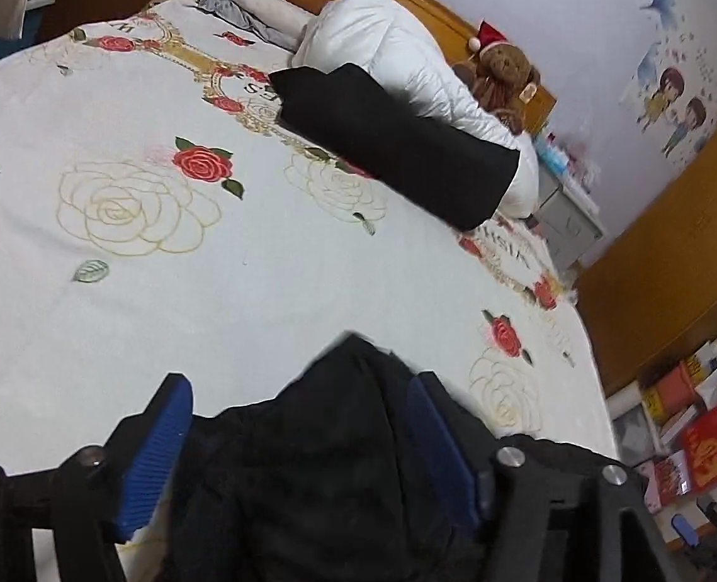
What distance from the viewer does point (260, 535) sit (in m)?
0.22

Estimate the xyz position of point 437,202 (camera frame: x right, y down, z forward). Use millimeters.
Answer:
(172, -187, 804)

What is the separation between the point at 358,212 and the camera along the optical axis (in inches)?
24.79

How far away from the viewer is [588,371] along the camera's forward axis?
0.84 m

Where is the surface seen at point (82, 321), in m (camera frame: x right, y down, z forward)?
(-0.228, 0.029, 0.263)

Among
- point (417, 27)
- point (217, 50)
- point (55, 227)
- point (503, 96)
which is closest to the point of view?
point (55, 227)

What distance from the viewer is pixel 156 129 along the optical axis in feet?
1.57

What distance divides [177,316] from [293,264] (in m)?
0.17

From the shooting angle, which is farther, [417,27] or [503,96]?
[503,96]

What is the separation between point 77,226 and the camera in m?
0.31

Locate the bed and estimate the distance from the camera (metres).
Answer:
(8,246), 0.246 metres

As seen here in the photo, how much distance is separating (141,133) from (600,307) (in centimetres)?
236.3

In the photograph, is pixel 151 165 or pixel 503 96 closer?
pixel 151 165

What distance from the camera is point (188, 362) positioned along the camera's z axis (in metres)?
0.31

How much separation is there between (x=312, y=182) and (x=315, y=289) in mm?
233

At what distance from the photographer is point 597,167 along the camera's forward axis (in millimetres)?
1664

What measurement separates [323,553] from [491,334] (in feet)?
1.69

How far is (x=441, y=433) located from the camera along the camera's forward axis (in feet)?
0.29
